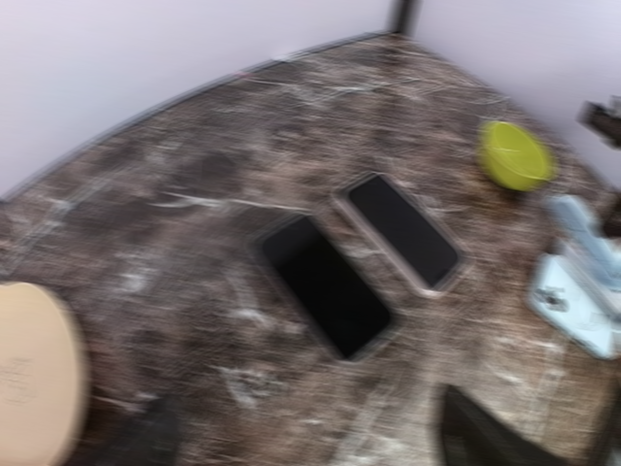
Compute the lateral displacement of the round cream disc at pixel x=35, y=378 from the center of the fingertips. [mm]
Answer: left 259mm
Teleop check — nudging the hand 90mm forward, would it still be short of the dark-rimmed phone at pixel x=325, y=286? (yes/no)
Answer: yes
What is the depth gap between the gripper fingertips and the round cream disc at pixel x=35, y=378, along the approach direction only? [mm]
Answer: around 87mm
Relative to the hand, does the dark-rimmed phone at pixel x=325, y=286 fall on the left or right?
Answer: right
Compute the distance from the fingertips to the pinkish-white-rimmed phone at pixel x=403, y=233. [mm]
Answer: around 267mm
